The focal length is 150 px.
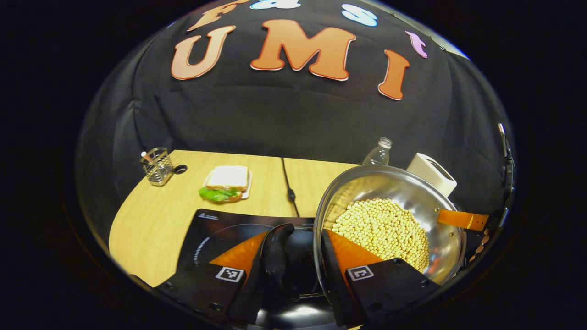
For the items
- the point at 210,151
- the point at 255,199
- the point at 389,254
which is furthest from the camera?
the point at 210,151

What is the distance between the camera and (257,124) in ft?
1.778

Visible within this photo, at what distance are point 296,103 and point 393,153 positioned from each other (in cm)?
55.6

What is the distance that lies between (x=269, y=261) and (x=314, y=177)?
0.420 meters

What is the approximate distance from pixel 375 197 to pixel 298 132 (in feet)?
1.381

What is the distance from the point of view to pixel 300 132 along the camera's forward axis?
0.569m

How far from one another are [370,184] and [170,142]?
852 mm

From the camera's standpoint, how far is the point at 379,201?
0.753 ft

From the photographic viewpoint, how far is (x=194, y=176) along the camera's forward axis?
0.413 meters

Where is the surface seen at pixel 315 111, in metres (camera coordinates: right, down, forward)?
(0.083, -0.235, 0.509)

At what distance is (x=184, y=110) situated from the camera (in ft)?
1.525

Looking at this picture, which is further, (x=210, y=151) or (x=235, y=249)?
(x=210, y=151)

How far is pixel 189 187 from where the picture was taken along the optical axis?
365mm

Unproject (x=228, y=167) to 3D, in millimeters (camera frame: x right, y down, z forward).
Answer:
(-206, 2, 434)

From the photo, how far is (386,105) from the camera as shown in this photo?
1.566ft

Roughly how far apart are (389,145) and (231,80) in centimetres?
56.1

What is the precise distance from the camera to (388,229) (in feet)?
0.605

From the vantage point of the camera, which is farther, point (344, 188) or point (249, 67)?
point (249, 67)

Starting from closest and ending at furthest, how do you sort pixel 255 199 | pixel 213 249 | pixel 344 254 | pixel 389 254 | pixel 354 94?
pixel 344 254 → pixel 389 254 → pixel 213 249 → pixel 255 199 → pixel 354 94

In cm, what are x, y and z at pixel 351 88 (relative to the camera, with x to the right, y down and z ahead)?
(21.8, -32.7, 44.0)

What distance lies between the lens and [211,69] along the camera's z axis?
1.222 feet

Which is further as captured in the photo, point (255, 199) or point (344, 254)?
point (255, 199)

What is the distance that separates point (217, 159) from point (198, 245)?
1.340ft
